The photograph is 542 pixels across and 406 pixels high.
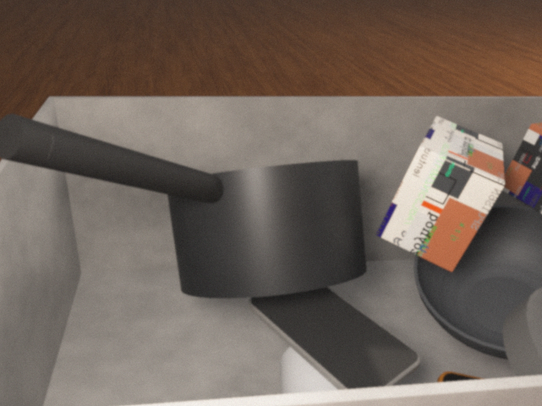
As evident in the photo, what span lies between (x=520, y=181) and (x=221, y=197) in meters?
0.29

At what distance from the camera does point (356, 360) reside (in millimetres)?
392

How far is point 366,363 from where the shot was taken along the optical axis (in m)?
0.39

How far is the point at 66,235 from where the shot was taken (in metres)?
0.55

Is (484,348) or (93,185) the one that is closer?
(484,348)

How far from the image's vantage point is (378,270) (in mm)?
657

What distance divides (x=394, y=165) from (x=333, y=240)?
0.806ft

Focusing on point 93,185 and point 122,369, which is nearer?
point 122,369

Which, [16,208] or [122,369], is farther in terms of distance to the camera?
[122,369]

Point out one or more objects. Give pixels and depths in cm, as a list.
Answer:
- bowl (506, 277): 51.5 cm
- box (445, 193): 38.8 cm
- pot (234, 218): 38.2 cm
- phone (337, 338): 41.1 cm

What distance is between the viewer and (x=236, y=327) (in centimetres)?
55.2

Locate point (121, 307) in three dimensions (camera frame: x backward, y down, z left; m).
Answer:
(-0.569, 0.116, 0.166)

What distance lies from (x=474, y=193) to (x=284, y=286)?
0.506ft

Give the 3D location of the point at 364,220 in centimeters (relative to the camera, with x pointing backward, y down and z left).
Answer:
(-64.2, 2.2, -11.6)

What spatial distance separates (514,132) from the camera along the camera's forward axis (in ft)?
2.01

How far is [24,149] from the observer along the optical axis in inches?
9.35

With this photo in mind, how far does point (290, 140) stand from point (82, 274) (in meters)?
0.30

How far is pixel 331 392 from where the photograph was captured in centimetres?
20.7
